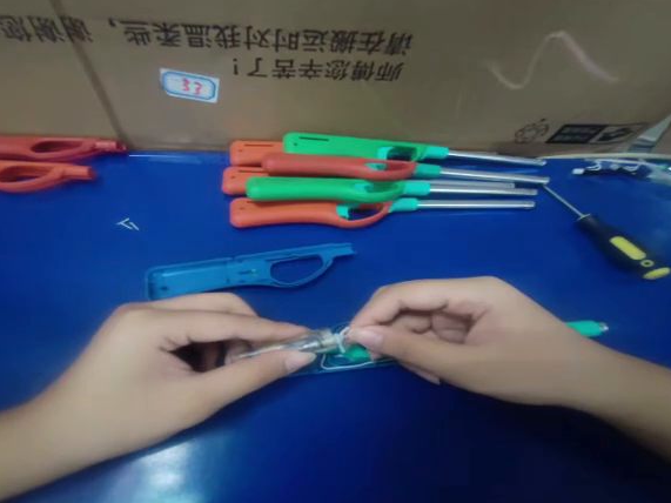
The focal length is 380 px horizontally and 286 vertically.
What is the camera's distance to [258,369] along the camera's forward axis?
17.5 cm

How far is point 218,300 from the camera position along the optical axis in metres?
0.193

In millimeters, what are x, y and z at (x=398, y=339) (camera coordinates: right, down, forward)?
(32, 60, 194)

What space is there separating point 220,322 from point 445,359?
0.359ft

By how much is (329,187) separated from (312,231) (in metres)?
0.047

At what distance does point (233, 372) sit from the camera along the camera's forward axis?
0.169 metres

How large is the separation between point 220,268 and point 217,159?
159mm

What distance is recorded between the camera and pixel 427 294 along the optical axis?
0.199 metres

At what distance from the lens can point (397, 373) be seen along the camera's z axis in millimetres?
217

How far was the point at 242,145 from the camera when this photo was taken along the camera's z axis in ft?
1.125

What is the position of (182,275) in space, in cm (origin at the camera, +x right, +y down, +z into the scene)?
(-10.8, 2.2, 25.4)

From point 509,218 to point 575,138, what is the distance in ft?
0.509

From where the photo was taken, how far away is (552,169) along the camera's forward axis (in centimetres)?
41.8

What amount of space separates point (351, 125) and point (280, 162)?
3.76 inches

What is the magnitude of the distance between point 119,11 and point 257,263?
9.13 inches

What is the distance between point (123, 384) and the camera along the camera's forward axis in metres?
0.147

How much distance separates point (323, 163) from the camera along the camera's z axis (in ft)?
1.026

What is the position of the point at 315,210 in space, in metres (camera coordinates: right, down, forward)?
(-0.017, -0.043, 0.306)
